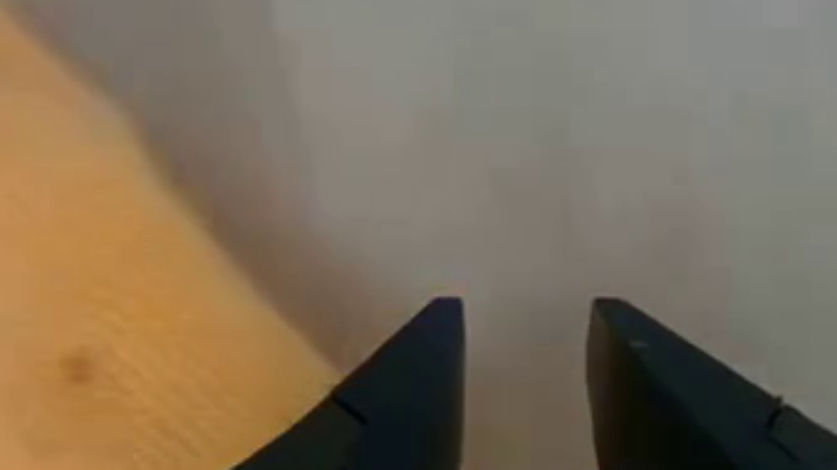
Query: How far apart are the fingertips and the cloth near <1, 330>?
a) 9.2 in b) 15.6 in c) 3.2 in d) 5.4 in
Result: c
